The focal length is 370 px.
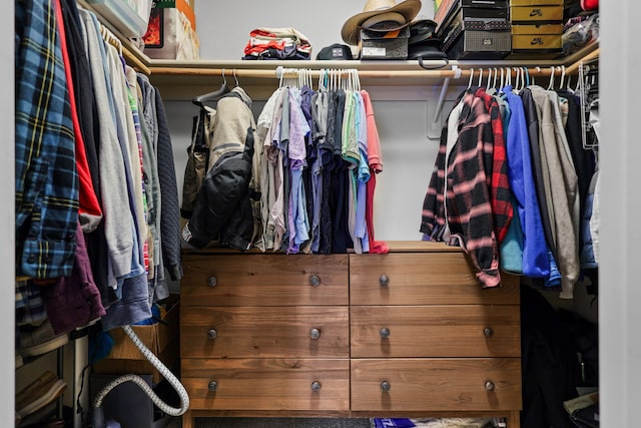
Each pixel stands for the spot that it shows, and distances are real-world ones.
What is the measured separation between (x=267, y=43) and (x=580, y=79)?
4.21 feet

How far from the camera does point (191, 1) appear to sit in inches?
75.0

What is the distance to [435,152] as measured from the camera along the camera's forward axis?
2.00 meters

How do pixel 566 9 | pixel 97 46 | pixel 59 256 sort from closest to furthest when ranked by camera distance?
pixel 59 256, pixel 97 46, pixel 566 9

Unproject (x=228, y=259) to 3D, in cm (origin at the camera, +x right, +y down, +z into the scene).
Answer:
(-38, 19, 154)

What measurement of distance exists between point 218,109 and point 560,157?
131 cm

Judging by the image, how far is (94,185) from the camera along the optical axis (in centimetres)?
85

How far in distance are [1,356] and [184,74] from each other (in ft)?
4.82

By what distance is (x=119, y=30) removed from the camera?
49.6 inches

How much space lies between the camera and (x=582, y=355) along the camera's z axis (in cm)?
158

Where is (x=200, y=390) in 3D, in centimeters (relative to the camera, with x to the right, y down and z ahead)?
(-49, 72, 152)

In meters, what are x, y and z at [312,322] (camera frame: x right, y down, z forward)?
(-0.03, 0.44, 1.53)

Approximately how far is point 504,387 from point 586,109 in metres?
1.11

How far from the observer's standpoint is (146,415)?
60.4 inches

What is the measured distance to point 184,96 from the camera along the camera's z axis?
6.29ft

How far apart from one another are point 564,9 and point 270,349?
1942mm

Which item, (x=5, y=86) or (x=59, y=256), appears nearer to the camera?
(x=5, y=86)

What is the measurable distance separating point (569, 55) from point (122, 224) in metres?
1.87

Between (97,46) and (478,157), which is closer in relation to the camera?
(97,46)

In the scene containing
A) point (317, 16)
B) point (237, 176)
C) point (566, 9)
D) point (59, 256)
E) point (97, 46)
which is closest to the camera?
point (59, 256)

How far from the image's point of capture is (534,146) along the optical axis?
4.57ft

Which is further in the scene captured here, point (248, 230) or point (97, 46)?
point (248, 230)

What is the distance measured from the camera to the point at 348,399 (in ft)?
4.98
